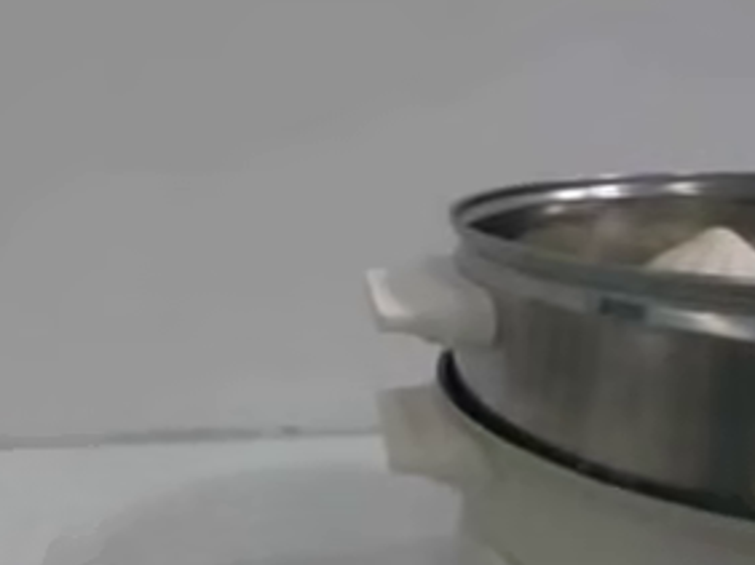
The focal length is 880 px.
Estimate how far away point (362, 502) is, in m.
0.60
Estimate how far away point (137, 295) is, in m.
0.68
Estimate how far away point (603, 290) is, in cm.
27.7
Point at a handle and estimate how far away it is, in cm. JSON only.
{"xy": [432, 306], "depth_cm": 33.6}
